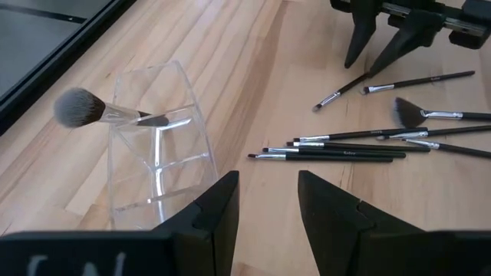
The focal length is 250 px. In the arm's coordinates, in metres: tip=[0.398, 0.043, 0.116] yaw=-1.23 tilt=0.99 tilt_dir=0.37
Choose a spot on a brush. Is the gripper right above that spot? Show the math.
Brush: at (411, 115)
Going straight down, the gripper lands at: (266, 249)
Error right in the picture: about 0.164 m
Error up in the picture: about 0.133 m
Picture right, in the arm's axes = (cos(yaw), sin(yaw)) = (cos(-1.23), sin(-1.23)) = (0.334, -0.942)
Picture up, in the arm's axes = (-sin(yaw), cos(yaw)) = (0.942, 0.334)
Move = error right * picture right + error up * picture up = 0.164 * (0.334, -0.942) + 0.133 * (0.942, 0.334) = (0.180, -0.110) m
New position = tip + move = (0.398, 0.043) + (0.180, -0.110) = (0.578, -0.067) m
Distance to move = sqrt(0.180^2 + (-0.110)^2) = 0.211 m
Lined up (within 0.02 m)? 0.211 >= 0.02, so no
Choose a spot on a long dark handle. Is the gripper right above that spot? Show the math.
Long dark handle: at (464, 150)
Going straight down, the gripper lands at: (266, 249)
Error right in the picture: about 0.199 m
Error up in the picture: about 0.086 m
Picture right, in the arm's axes = (cos(yaw), sin(yaw)) = (cos(-1.23), sin(-1.23)) = (0.334, -0.942)
Picture up, in the arm's axes = (-sin(yaw), cos(yaw)) = (0.942, 0.334)
Move = error right * picture right + error up * picture up = 0.199 * (0.334, -0.942) + 0.086 * (0.942, 0.334) = (0.147, -0.159) m
New position = tip + move = (0.398, 0.043) + (0.147, -0.159) = (0.545, -0.116) m
Distance to move = sqrt(0.147^2 + (-0.159)^2) = 0.217 m
Lined up (within 0.02 m)? 0.217 >= 0.02, so no
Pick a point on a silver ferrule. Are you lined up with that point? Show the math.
Silver ferrule: at (426, 113)
Going straight down, the gripper lands at: (266, 249)
Error right in the picture: about 0.181 m
Error up in the picture: about 0.133 m
Picture right, in the arm's axes = (cos(yaw), sin(yaw)) = (cos(-1.23), sin(-1.23)) = (0.334, -0.942)
Picture up, in the arm's axes = (-sin(yaw), cos(yaw)) = (0.942, 0.334)
Move = error right * picture right + error up * picture up = 0.181 * (0.334, -0.942) + 0.133 * (0.942, 0.334) = (0.186, -0.126) m
New position = tip + move = (0.398, 0.043) + (0.186, -0.126) = (0.584, -0.083) m
Distance to move = sqrt(0.186^2 + (-0.126)^2) = 0.225 m
Lined up (within 0.02 m)? 0.225 >= 0.02, so no
